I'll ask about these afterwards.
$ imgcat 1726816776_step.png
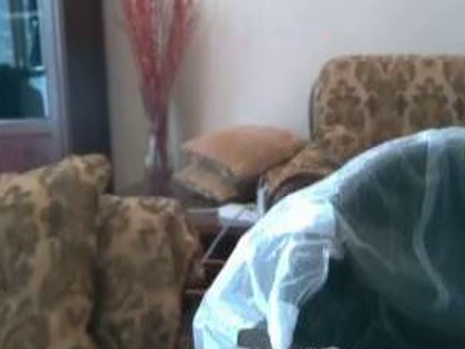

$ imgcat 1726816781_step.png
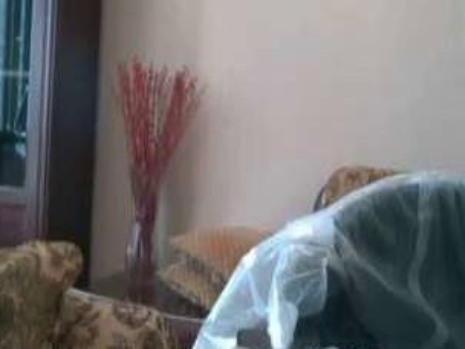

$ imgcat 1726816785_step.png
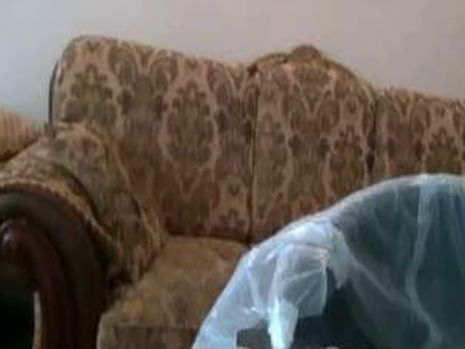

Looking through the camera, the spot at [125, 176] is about 1.51 m away.
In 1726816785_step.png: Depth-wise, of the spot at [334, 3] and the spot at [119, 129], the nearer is the spot at [119, 129].
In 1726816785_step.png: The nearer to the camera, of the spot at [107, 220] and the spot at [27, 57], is the spot at [107, 220].
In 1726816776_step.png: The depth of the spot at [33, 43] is 2.44 m.
